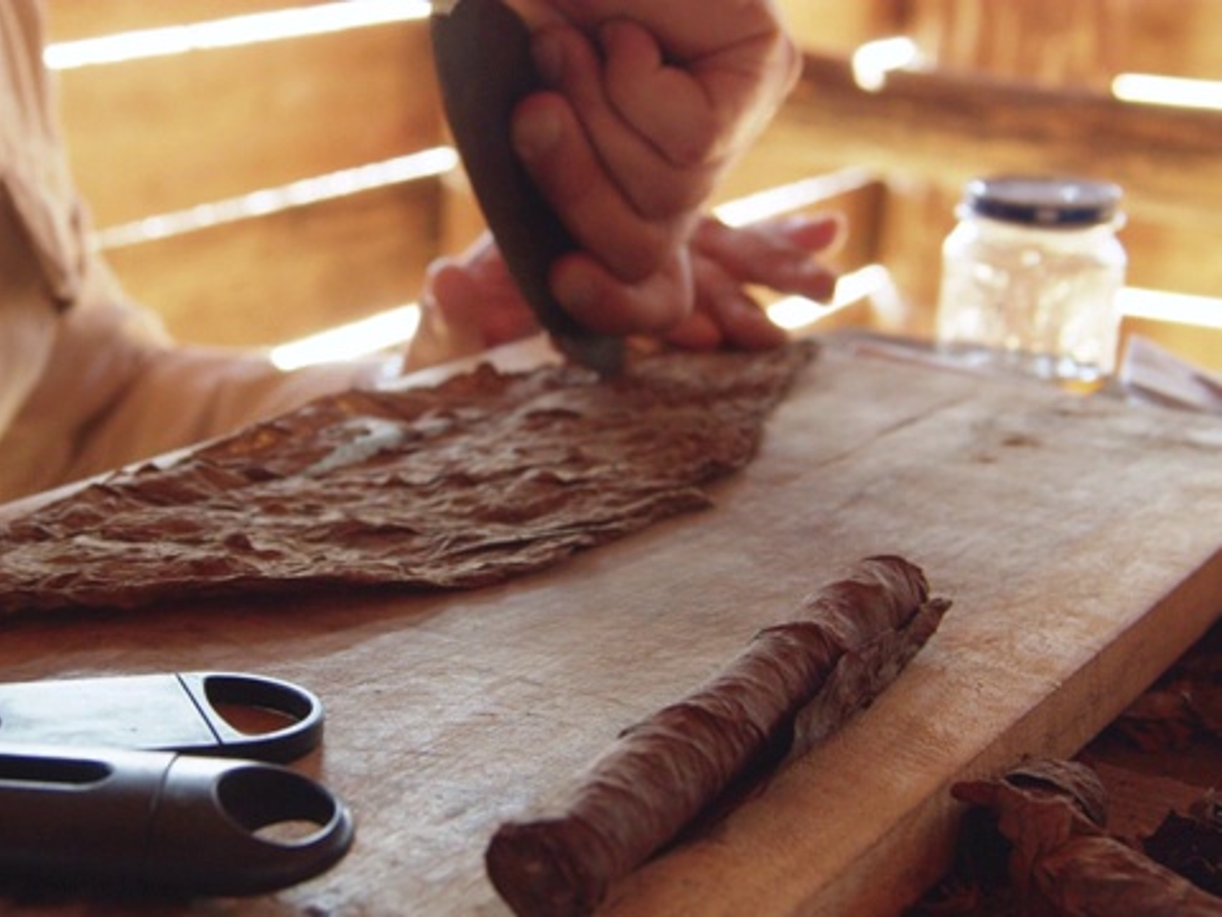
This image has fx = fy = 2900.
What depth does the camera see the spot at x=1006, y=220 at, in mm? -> around 1101 mm
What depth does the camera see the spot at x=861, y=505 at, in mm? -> around 864 mm
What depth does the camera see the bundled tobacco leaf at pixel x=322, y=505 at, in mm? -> around 840 mm
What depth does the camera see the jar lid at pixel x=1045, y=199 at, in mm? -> around 1092 mm
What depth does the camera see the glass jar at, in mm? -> around 1145 mm
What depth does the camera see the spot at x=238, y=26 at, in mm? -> around 1643 mm
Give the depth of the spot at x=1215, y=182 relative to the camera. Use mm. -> around 1571 mm
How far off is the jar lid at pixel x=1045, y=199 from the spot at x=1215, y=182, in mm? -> around 520 mm
